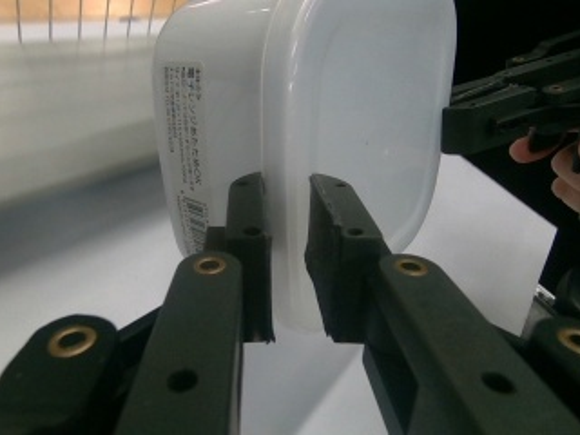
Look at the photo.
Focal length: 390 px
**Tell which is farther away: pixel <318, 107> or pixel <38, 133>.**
pixel <38, 133>

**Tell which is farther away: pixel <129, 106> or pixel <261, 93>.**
pixel <129, 106>

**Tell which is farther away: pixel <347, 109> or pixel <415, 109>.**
pixel <415, 109>

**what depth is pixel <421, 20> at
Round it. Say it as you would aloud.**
sixteen centimetres

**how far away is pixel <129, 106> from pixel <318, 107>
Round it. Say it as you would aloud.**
twenty-four centimetres

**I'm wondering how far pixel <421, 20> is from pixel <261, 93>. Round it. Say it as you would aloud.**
nine centimetres

